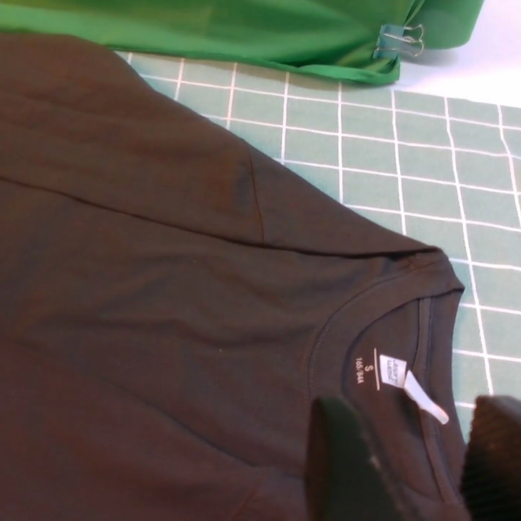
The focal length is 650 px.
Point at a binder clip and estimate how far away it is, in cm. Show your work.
Pixel: (399, 40)
Edges: (377, 42), (422, 42)
Apparent size = 422 - 377 = 45 px
Actual size: about 4.1 cm
Distance = focal length * actual size / apparent size = 650 * 4.1 / 45 = 59.2 cm
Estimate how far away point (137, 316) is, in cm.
44.7
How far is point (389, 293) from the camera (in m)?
0.470
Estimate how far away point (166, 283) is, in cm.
46.4
